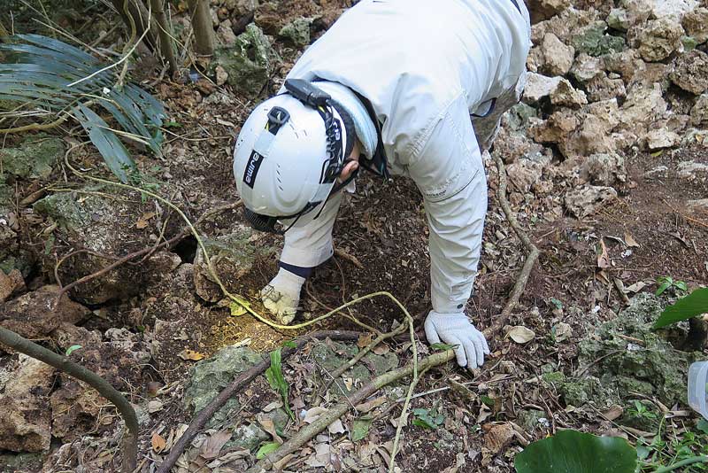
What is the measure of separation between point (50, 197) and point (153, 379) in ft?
3.58

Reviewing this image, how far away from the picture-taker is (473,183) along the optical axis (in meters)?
1.86

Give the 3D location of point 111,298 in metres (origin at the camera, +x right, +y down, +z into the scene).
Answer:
(-1.22, 0.31, 2.49)

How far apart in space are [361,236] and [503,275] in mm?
774

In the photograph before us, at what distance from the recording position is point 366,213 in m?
2.81

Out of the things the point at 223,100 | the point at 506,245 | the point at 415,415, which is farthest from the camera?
the point at 223,100

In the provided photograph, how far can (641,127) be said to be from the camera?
11.1 feet

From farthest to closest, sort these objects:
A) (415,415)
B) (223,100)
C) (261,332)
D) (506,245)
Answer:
(223,100) → (506,245) → (261,332) → (415,415)

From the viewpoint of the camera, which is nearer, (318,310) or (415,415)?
(415,415)

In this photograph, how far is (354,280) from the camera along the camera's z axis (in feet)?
8.32

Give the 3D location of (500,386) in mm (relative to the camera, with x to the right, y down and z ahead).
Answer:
(608, 623, 2068)

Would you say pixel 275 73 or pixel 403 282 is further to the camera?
pixel 275 73

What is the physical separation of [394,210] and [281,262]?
0.77m

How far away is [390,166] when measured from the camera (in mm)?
1958

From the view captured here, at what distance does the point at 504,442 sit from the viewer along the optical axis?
183 cm

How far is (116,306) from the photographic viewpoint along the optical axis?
8.20 ft

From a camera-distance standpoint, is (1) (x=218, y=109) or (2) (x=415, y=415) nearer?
(2) (x=415, y=415)

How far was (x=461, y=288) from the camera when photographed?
7.06 ft

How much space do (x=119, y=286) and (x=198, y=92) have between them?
4.76 feet

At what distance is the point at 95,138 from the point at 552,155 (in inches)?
107

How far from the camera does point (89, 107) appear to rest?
2.77 metres

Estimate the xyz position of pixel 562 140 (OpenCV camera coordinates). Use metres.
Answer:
(1.37, -0.63, 3.27)

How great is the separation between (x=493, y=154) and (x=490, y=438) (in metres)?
1.89
